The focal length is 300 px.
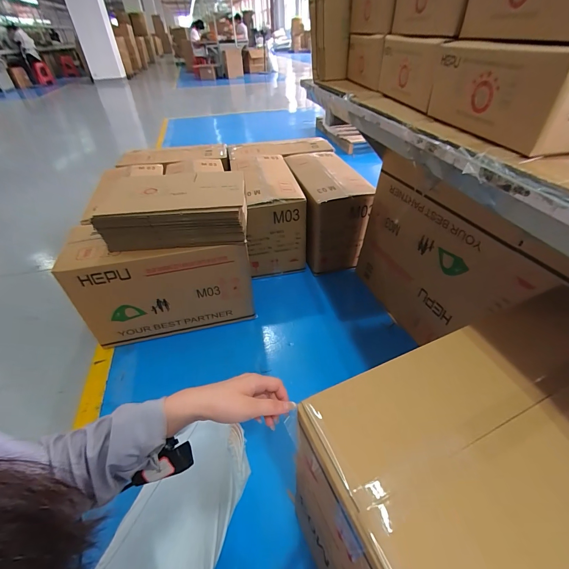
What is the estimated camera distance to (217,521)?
0.509 m

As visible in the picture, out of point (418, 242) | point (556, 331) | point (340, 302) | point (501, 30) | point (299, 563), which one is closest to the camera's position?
point (501, 30)

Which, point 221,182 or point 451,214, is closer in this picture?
point 451,214

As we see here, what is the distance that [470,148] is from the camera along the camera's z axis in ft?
1.513

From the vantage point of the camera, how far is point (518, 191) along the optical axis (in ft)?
1.263

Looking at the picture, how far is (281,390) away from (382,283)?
3.046 feet

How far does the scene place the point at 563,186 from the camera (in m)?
0.346

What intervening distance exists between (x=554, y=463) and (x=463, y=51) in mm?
597

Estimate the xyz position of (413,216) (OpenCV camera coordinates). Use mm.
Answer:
(436, -231, 1016)

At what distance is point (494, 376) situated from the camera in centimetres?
42.4

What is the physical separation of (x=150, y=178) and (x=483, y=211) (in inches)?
39.15

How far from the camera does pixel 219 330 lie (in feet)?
3.893

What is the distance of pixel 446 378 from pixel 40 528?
1.482 feet

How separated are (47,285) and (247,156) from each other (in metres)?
1.259

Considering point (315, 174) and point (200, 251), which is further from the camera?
point (315, 174)

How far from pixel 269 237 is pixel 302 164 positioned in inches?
18.66

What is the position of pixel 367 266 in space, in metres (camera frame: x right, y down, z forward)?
(0.369, -0.080, 1.338)

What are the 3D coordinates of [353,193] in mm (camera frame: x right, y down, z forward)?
(276, -362, 1195)

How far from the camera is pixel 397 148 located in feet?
2.068

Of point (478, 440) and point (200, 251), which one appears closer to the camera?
point (478, 440)

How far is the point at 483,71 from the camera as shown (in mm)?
447

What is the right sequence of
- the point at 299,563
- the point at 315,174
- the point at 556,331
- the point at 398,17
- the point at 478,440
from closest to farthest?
the point at 478,440
the point at 556,331
the point at 299,563
the point at 398,17
the point at 315,174

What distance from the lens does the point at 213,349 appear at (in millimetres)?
1178
